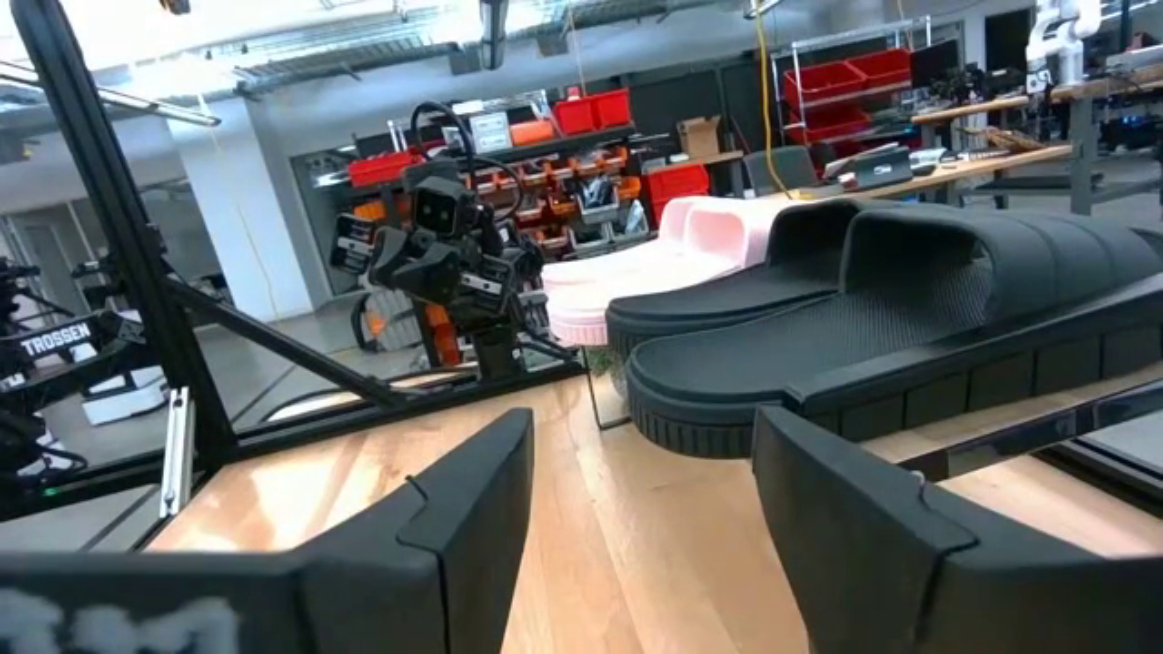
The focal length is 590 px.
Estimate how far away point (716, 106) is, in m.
5.241
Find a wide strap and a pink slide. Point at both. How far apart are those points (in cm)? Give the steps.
Wide strap: pixel (1063, 257), depth ≈ 19.1 cm
Pink slide: pixel (709, 244), depth ≈ 41.4 cm
Offset in the image plane ≈ 7.9 cm
Depth offset = 41.4 − 19.1 = 22.3 cm
Distance = √(offset in the image plane² + depth offset²) = √(7.9² + 22.3²) = 23.7 cm
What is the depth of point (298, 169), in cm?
525.8
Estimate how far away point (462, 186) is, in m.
0.616
